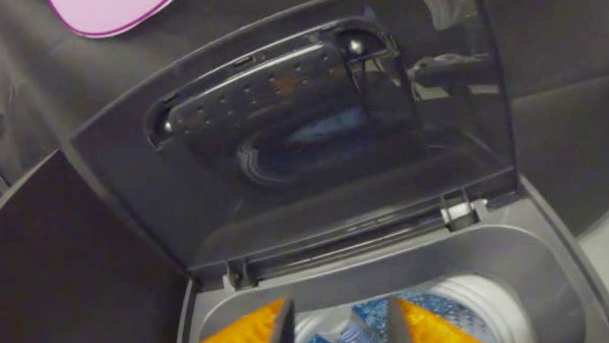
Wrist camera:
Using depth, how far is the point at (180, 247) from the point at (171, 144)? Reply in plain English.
The 3D distance between the point at (180, 247) and the point at (171, 144) comes to 0.141 m.
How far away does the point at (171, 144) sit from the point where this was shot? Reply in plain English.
The camera sees the point at (171, 144) at a depth of 0.258 m.
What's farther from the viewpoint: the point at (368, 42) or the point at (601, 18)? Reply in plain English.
Given the point at (368, 42) and the point at (601, 18), the farther one from the lens is the point at (601, 18).
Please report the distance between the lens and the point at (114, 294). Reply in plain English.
The point at (114, 294) lies at roughly 0.247 m from the camera.
